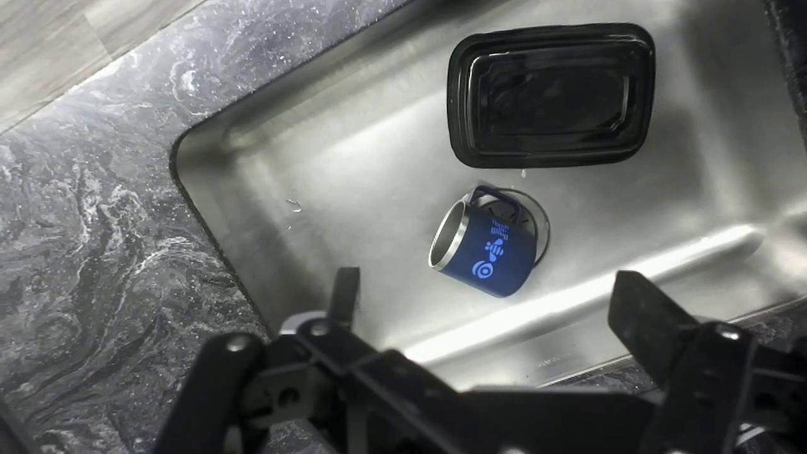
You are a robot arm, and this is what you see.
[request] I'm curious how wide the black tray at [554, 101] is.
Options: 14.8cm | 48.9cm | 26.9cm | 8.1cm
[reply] 14.8cm
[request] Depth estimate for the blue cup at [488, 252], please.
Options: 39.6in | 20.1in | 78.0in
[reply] 20.1in
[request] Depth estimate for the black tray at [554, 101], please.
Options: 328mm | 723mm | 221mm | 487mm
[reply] 487mm
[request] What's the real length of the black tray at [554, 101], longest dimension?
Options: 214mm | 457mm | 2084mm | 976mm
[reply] 214mm
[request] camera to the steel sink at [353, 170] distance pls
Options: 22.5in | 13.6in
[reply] 22.5in
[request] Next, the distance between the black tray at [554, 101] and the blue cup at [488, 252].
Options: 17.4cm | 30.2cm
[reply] 17.4cm
